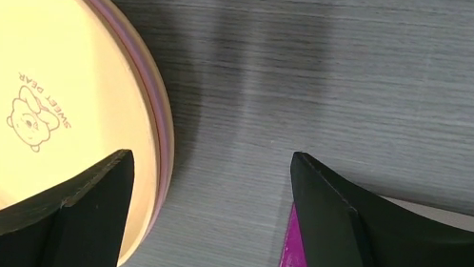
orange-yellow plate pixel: <26, 94>
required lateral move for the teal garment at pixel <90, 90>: Not in view.
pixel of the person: No person in this image.
